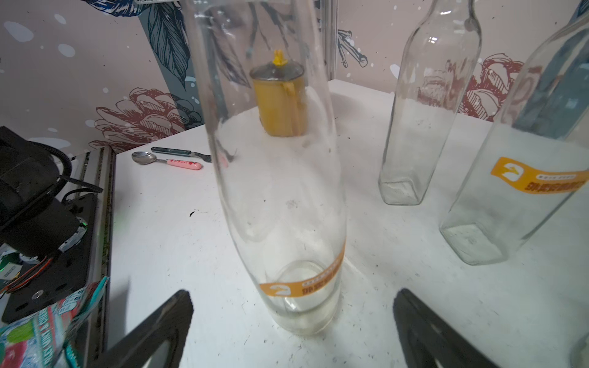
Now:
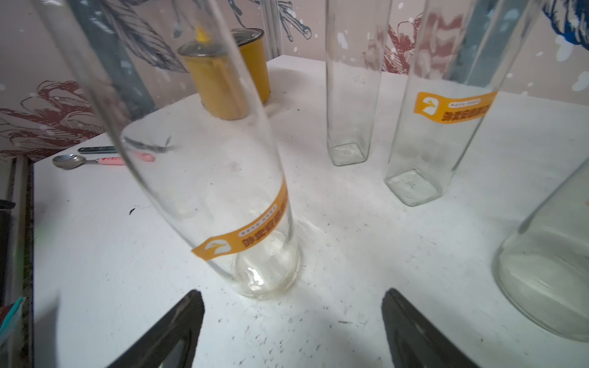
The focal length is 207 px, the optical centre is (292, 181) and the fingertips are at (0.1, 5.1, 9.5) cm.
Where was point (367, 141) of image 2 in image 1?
[424, 184]
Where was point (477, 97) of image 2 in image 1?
[572, 173]
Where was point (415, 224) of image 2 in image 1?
[473, 286]
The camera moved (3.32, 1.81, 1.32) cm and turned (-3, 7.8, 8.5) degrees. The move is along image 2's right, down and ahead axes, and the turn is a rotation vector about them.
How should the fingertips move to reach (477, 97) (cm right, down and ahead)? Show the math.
Same point in image 1: (572, 173)
Lens distortion: small, but non-square pixels can throw off triangulation
Estimated depth ≈ 15.8 cm
Right of the camera ≈ 14.1 cm
Down from the camera ≈ -6.0 cm
Offset = (right, down, depth) − fingertips = (14.1, -6.0, 15.8) − (0.1, 5.1, 9.5) = (14.0, -11.1, 6.3) cm
If I closed now, would that point be between the fingertips? no
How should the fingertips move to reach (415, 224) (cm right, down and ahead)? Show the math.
Same point in image 1: (473, 286)
Lens distortion: small
Without the rotation = (473, 286) rotated by (3, -7.8, -8.5) degrees = (436, 241)
Disparity in x = 436 − 415 = 21 px
Pixels from centre = 436 − 292 = 144 px
Depth = (focal length × move right − pixels from centre × move ahead) / disparity = (207 × 3.32 − 144 × 1.32) / 21 = (687.24 − 190.08) / 21 = 497.16 / 21 = 23.7 cm
Right of the camera ≈ 14.0 cm
Down from the camera ≈ 4.6 cm
Offset = (right, down, depth) − fingertips = (14.0, 4.6, 23.7) − (0.1, 5.1, 9.5) = (13.9, -0.5, 14.2) cm
If I closed now, would that point be between the fingertips? no
